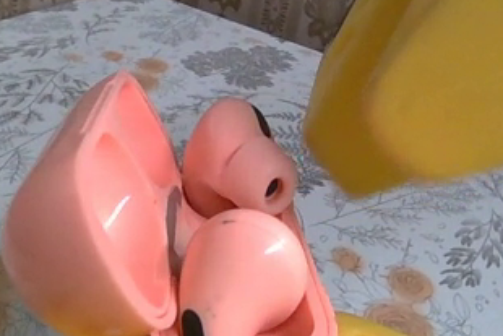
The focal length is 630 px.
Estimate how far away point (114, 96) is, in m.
0.082
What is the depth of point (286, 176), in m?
0.084
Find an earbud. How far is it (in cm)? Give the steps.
Pixel: (245, 268)
Endpoints: (179, 285), (305, 285)
Size in the image = 305 - 179 = 126 px
True size: about 1.5 cm
Distance from the camera = focal length * true size / size in the image = 630 * 1.5 / 126 = 7.5 cm
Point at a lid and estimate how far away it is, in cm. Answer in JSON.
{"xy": [93, 211], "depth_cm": 6.3}
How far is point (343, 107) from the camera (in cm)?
10.7
